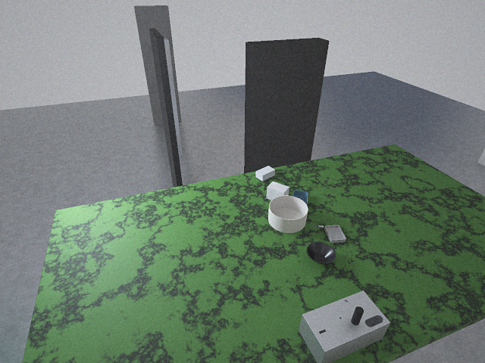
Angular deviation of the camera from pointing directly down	56 deg
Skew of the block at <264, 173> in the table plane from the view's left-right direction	39 deg
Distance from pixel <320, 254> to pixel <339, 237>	11 centimeters
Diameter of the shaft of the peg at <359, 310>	2 centimeters
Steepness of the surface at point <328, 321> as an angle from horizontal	0 deg
